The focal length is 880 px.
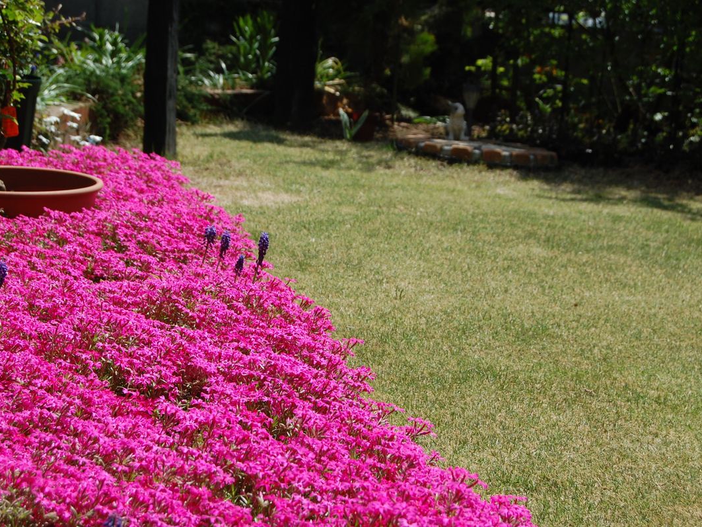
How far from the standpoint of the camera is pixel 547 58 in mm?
12235

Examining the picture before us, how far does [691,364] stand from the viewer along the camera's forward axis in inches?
175

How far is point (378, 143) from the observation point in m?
12.6

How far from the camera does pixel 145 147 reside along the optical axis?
9.48 m

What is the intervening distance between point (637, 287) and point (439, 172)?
464 cm

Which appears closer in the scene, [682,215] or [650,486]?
[650,486]

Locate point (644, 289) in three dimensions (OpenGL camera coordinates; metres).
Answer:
(1.92, -0.17, -5.76)

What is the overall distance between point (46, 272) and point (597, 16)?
9300 millimetres

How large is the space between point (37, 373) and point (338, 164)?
7.73m

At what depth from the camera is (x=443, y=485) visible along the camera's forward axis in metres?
2.41

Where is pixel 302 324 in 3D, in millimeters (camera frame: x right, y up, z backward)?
(-205, -261, -3754)

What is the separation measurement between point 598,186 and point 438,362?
20.7 feet

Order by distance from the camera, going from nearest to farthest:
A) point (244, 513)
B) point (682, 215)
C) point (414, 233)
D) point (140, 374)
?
point (244, 513), point (140, 374), point (414, 233), point (682, 215)

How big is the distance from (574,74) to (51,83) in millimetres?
7436

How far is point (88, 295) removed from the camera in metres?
3.59

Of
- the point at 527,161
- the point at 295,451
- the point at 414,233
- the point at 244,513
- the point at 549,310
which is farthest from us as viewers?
the point at 527,161

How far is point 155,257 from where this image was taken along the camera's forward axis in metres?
4.61

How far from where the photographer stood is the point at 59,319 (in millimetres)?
3365

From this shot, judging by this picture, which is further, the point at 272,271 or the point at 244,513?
the point at 272,271

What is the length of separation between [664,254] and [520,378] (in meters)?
3.19

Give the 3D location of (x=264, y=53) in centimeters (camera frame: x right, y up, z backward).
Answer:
(-146, 354, -1493)

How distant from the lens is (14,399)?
102 inches

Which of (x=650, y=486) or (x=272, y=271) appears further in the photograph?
(x=272, y=271)
